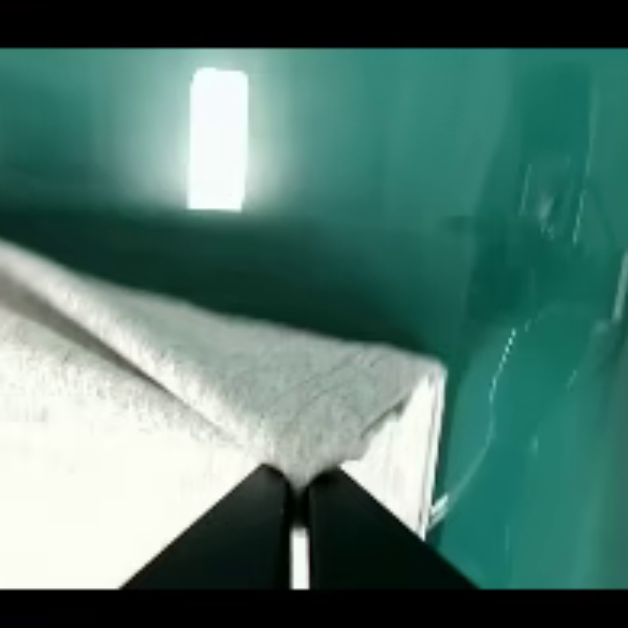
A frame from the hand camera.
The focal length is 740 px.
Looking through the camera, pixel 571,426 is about 0.29 m away.
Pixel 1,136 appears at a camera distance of 0.30 m.
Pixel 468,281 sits 0.28 m from the camera.
